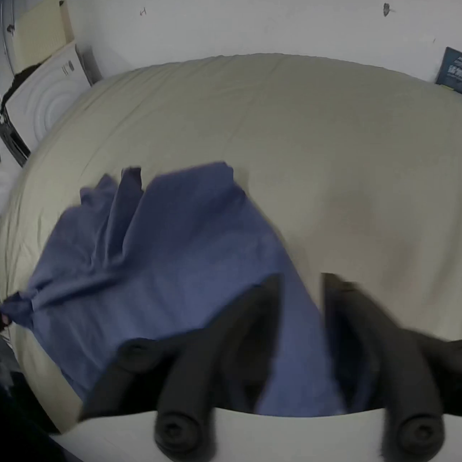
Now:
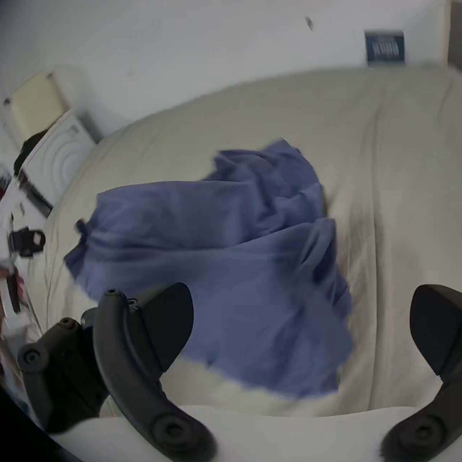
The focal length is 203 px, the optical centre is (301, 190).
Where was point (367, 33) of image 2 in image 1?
[448, 50]
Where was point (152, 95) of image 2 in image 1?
[162, 44]
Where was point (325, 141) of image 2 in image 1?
[406, 229]
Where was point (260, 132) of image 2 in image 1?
[294, 161]
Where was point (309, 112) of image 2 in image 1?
[378, 147]
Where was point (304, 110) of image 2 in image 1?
[371, 141]
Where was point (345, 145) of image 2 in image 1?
[434, 250]
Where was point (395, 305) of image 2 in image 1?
out of view
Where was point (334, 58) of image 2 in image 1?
[401, 64]
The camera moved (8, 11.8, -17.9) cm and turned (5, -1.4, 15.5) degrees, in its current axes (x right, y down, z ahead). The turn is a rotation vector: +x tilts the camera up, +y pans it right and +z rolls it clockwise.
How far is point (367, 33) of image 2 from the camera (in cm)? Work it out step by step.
In image 1: (448, 50)
Lens distortion: too large to triangulate
Estimated depth ≈ 64.4 cm
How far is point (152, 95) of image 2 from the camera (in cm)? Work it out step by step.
In image 1: (162, 44)
Lens distortion: too large to triangulate
Estimated depth ≈ 83.7 cm
